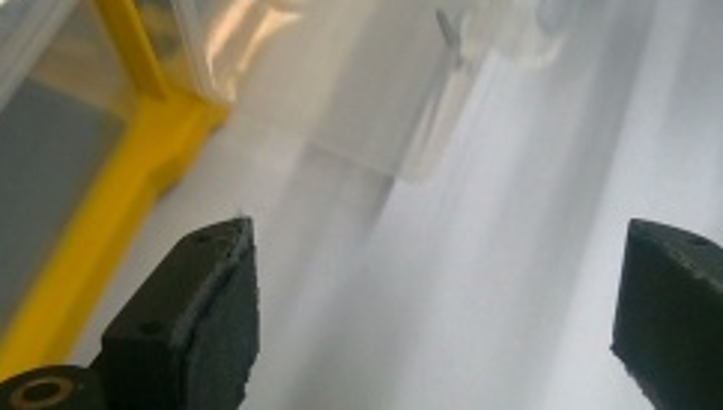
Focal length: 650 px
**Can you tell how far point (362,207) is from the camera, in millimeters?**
approx. 209 millimetres

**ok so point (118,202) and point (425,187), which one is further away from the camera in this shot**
point (425,187)

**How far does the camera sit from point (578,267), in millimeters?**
approx. 204 millimetres

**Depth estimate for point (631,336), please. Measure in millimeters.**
approx. 95 millimetres

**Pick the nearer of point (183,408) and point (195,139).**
point (183,408)

